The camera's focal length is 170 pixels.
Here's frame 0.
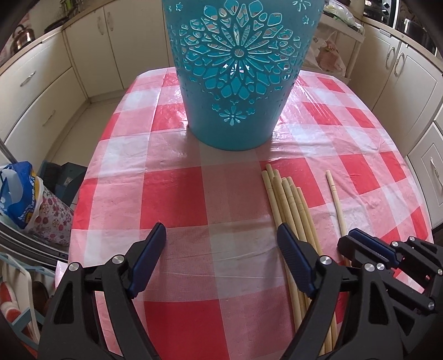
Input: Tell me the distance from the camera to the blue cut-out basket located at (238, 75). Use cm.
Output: 9.7
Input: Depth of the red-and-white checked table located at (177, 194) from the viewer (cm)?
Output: 14.2
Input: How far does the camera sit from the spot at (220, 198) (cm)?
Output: 14.1
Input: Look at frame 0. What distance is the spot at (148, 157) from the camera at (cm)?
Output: 16.1
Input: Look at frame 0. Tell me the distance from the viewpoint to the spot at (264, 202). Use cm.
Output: 14.1
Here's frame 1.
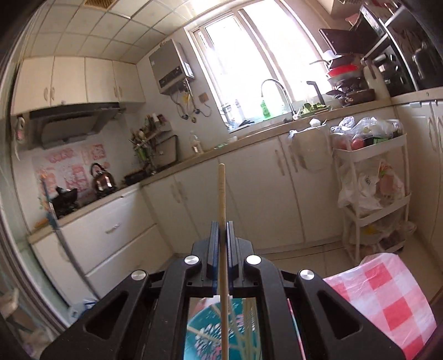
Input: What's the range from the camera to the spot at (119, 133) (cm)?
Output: 171.9
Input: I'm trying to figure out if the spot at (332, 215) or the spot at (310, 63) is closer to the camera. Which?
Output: spot at (332, 215)
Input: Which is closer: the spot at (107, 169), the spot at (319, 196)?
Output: spot at (319, 196)
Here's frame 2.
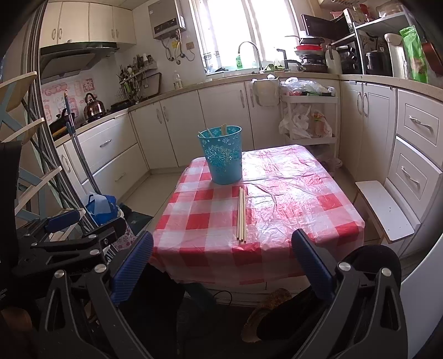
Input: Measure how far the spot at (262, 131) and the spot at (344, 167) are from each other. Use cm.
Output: 71.9
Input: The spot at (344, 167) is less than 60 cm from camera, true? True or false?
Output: false
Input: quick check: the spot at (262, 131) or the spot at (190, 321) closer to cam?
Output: spot at (190, 321)
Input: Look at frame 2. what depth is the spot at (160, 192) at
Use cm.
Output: 143.1
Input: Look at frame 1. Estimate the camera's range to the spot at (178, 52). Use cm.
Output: 122.7
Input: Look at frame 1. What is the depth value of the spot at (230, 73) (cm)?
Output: 136.1
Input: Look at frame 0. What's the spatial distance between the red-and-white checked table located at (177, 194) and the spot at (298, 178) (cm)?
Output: 11.4
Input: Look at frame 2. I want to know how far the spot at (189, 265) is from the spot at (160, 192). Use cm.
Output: 119.5
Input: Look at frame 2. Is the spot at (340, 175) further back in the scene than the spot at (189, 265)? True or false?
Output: true
